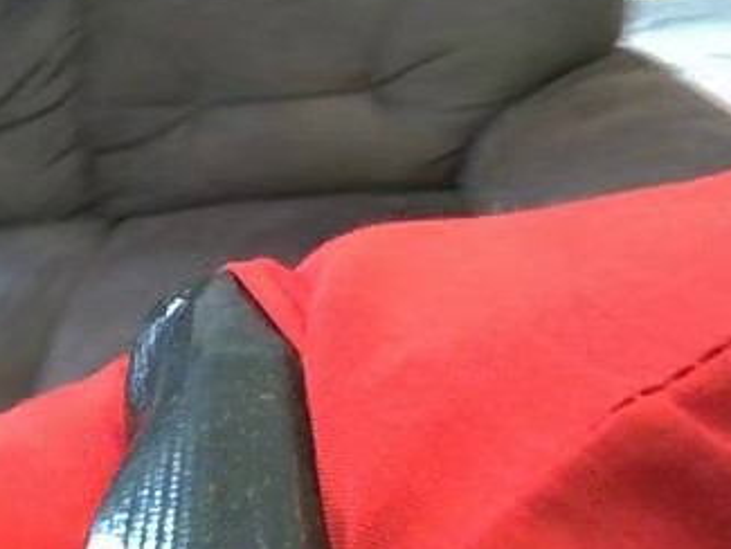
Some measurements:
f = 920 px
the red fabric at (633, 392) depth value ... 2.4 inches
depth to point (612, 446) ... 2.3 inches
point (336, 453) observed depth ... 2.4 inches
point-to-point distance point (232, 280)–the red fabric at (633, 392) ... 1.6 inches
